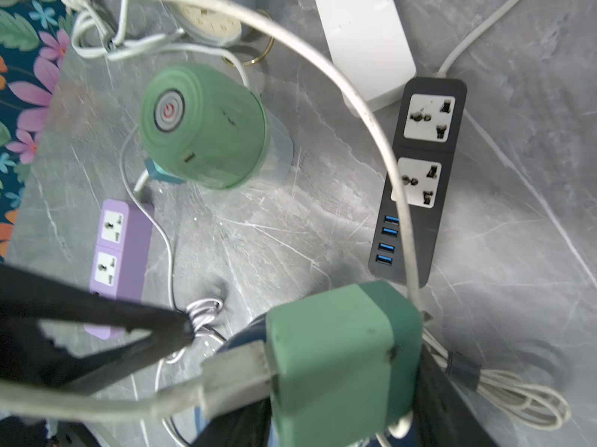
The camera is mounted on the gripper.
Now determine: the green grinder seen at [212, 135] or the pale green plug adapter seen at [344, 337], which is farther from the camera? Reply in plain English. The green grinder is more distant.
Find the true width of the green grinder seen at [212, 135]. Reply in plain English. roughly 7.8 centimeters
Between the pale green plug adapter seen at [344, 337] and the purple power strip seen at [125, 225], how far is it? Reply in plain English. About 35.0 centimeters.
